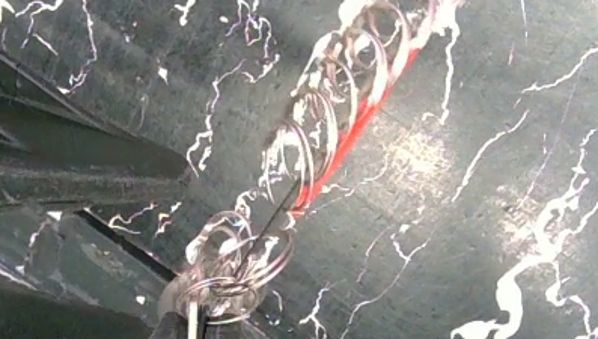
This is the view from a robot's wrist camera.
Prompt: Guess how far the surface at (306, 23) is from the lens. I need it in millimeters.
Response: 316 millimeters

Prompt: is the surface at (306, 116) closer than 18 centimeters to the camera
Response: no

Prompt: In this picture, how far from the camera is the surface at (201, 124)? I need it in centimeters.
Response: 34.2 centimeters

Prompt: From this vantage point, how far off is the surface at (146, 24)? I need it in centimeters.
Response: 33.2 centimeters

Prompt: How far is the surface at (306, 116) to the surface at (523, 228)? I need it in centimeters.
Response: 11.8 centimeters

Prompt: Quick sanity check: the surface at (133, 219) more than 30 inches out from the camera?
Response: no

